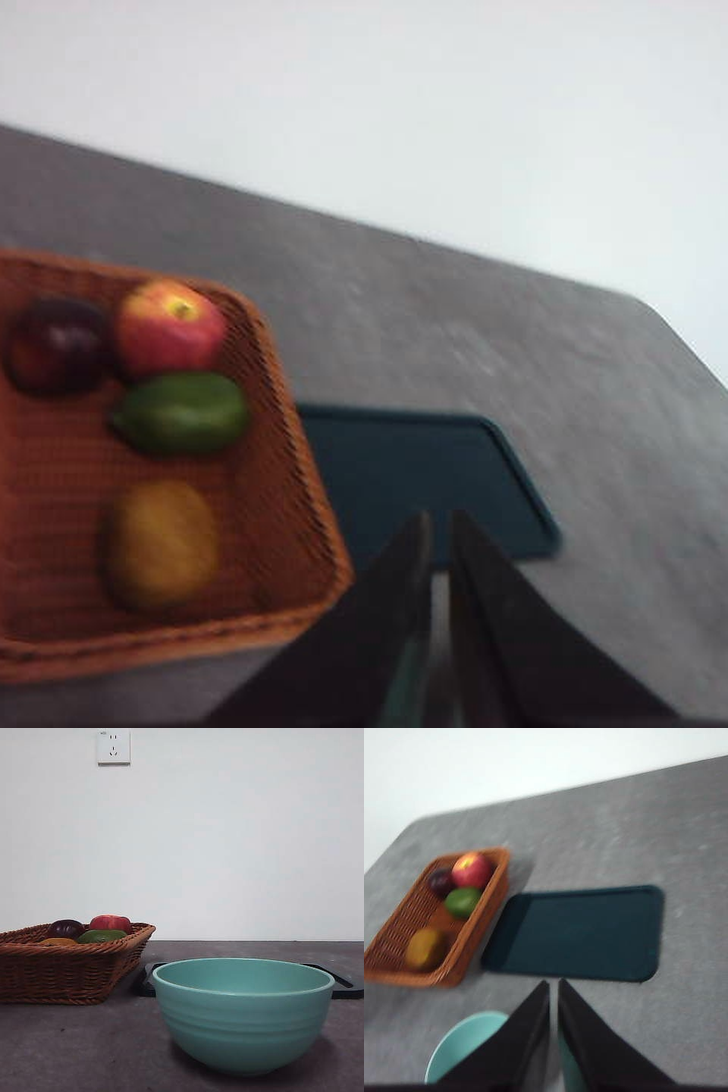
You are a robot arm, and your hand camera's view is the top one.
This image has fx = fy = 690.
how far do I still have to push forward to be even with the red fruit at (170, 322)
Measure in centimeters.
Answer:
33.0 cm
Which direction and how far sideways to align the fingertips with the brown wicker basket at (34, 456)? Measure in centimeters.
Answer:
Left by 24.1 cm
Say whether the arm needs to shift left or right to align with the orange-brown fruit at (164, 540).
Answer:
Left
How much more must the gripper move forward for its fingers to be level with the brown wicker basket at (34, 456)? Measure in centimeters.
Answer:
25.9 cm
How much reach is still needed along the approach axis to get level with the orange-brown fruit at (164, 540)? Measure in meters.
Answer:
0.198 m
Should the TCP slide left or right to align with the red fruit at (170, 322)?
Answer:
Left
